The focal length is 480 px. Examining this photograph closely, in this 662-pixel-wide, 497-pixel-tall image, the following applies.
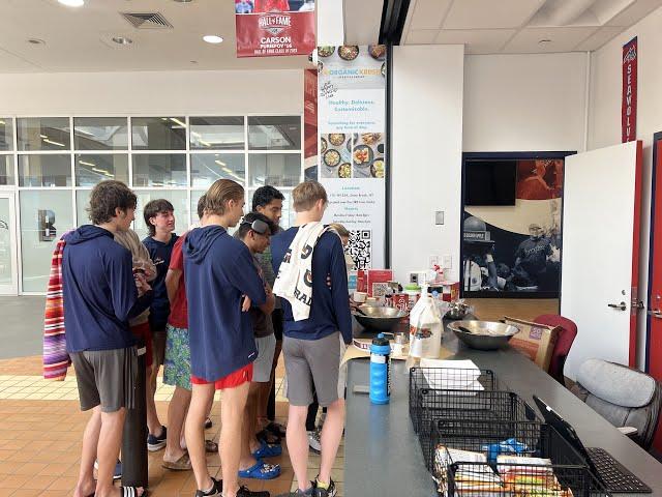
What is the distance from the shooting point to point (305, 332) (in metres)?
2.29

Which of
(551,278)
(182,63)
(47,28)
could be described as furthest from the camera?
(551,278)

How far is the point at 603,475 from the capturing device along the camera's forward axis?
126cm

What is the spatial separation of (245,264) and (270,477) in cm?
138

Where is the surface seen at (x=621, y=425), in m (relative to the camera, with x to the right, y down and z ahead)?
(1.28, 0.78, 2.09)

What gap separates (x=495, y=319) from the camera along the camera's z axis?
22.7 feet

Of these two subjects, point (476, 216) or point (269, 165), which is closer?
point (269, 165)

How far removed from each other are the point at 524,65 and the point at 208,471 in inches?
170

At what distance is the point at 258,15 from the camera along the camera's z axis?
11.7ft

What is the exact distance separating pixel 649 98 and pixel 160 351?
12.9 feet

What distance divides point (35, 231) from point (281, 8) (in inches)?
268

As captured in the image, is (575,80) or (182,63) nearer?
(575,80)

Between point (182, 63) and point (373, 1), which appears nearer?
point (373, 1)

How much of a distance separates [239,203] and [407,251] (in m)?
2.41

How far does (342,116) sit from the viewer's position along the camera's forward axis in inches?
177

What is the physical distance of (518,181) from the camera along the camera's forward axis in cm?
916

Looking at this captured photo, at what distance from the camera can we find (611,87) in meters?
4.09

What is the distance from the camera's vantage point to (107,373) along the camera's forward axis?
226cm

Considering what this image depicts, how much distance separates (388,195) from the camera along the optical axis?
14.8 ft

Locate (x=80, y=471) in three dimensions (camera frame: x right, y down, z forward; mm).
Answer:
(-1400, 1244, 2654)

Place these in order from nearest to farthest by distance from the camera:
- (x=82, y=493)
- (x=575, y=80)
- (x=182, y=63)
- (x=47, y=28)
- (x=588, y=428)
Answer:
1. (x=588, y=428)
2. (x=82, y=493)
3. (x=575, y=80)
4. (x=47, y=28)
5. (x=182, y=63)

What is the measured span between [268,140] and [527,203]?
16.7 ft

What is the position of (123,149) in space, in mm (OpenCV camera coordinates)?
(-3424, -1631, 7852)
